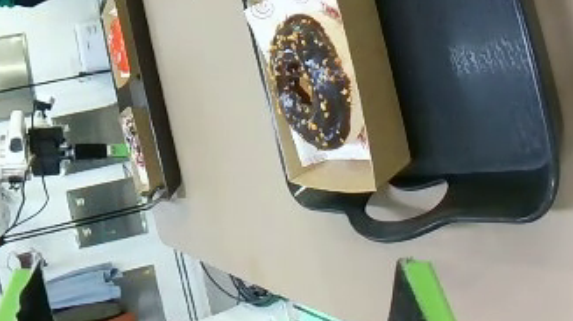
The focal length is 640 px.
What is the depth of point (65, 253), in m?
4.42
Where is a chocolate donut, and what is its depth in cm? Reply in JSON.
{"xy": [312, 79], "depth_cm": 40.7}
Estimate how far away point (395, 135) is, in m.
0.36
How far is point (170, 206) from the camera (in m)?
1.08
